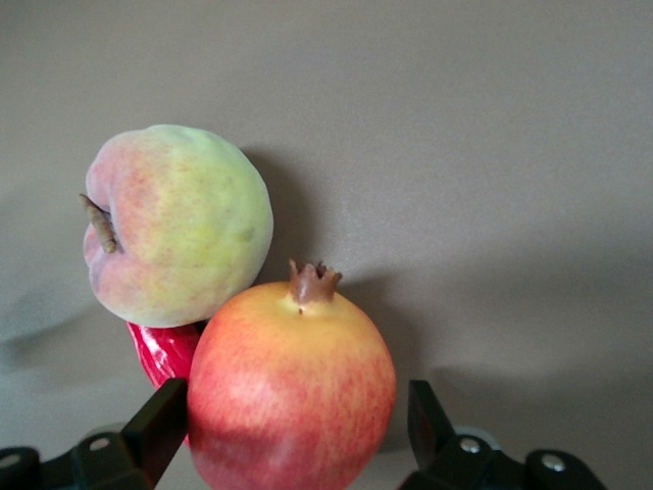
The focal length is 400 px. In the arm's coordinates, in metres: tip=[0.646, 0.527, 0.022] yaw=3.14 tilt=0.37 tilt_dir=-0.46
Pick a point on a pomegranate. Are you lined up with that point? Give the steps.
Pomegranate: pixel (291, 378)
Where the gripper would land: (303, 390)
Error right in the picture ≈ 0.015 m (as if seen from straight overhead; perspective puts the point's pixel left of the landing spot)
Error up in the picture ≈ 0.018 m
Picture right, in the arm's axes = (cos(yaw), sin(yaw)) = (cos(3.14), sin(3.14)) = (-1.000, 0.002)
Picture up, in the arm's axes = (-sin(yaw), cos(yaw)) = (-0.002, -1.000)
Move = error right × picture right + error up × picture up = 0.015 × (-1.000, 0.002) + 0.018 × (-0.002, -1.000) = (-0.015, -0.018) m
Target = tip + move = (0.646, 0.527) + (-0.015, -0.018) = (0.631, 0.509) m
Length of the move = √((-0.015)² + (-0.018)²) = 0.023 m
Lined up (within 0.02 m)? 0.023 ≥ 0.02, so no
